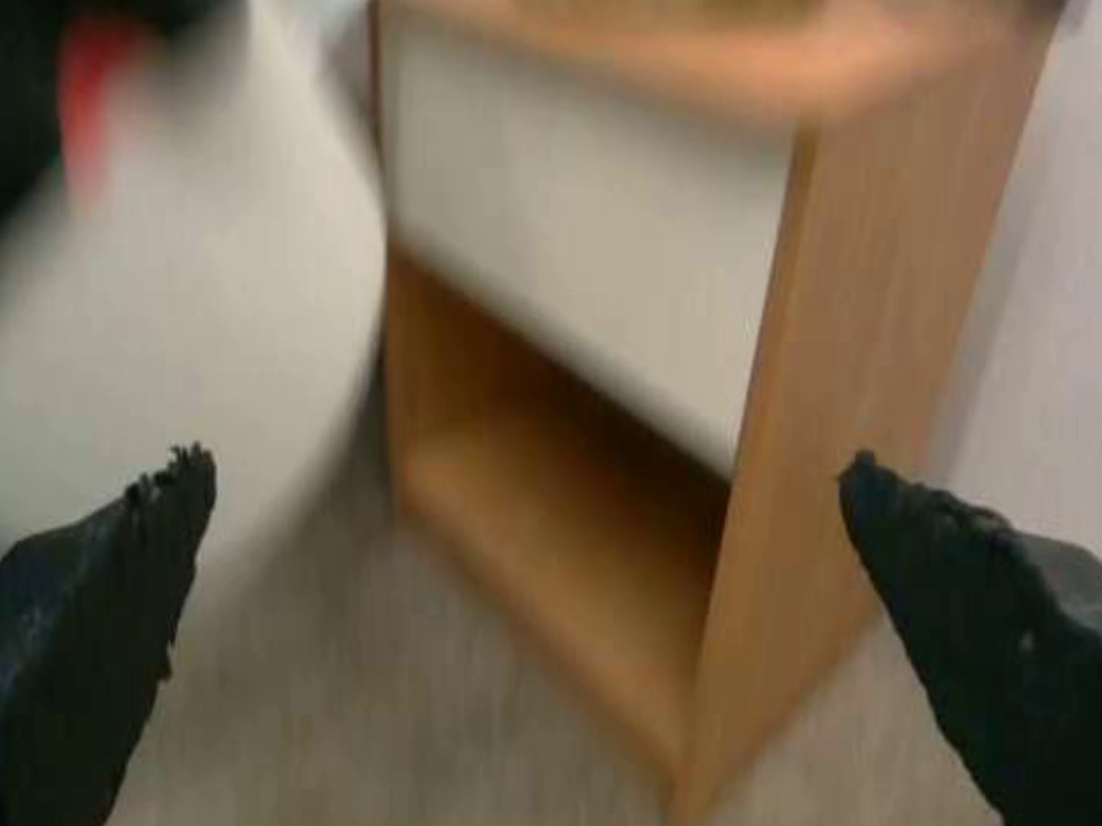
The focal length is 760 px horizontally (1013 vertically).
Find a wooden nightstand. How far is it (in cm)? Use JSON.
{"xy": [689, 247], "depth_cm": 43.7}
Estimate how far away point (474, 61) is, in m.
0.513
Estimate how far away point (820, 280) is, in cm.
42.6
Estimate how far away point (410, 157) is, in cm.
60.8
